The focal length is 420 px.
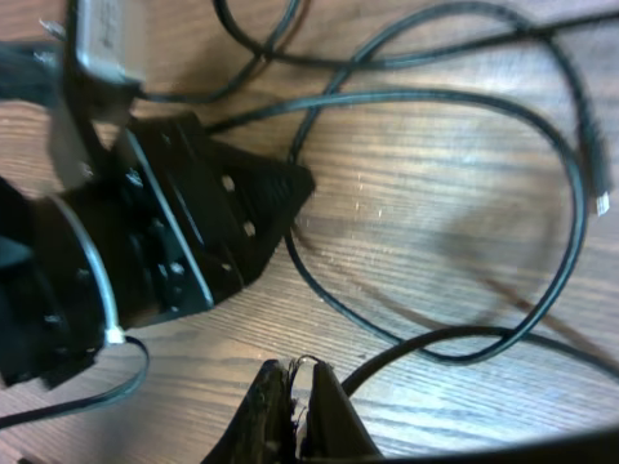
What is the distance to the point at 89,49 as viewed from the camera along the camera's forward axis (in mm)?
153

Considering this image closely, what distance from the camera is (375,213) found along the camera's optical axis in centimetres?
21.7

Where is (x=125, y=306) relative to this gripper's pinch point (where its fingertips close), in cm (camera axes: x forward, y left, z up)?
(4.6, 6.1, 0.9)

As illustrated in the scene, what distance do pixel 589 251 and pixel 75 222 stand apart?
201mm

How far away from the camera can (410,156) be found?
0.205m

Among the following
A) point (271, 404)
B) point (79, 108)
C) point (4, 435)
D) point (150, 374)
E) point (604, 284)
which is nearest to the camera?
point (271, 404)

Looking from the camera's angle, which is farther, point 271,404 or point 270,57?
point 270,57

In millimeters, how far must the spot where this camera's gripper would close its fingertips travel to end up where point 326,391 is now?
19

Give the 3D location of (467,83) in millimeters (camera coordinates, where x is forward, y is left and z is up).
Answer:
(188, -71, 67)

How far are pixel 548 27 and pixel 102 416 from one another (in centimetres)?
41.4

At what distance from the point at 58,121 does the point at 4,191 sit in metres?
0.050

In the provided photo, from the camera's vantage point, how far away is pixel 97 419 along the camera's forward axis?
14.30 inches

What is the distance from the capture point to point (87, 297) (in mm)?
131

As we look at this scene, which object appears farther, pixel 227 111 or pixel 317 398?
pixel 227 111

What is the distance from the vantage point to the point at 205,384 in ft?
0.967

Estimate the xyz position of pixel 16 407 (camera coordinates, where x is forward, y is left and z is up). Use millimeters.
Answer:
(424, 301, -181)

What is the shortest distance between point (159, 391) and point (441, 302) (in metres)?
0.229

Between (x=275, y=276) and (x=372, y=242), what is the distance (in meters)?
0.066

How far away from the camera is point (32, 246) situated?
12.5cm

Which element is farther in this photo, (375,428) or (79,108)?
(375,428)

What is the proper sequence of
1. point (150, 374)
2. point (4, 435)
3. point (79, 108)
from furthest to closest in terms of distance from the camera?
1. point (4, 435)
2. point (150, 374)
3. point (79, 108)

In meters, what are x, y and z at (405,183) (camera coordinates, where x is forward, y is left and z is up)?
(0.208, -0.048, 0.024)

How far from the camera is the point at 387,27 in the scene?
0.652 ft

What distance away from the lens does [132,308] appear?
0.469ft

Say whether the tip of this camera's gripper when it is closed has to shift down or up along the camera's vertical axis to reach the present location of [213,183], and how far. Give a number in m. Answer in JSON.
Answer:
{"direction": "up", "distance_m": 0.052}

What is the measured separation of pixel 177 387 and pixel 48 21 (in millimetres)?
287

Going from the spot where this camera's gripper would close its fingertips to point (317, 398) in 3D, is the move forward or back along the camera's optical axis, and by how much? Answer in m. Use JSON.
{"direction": "back", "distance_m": 0.021}
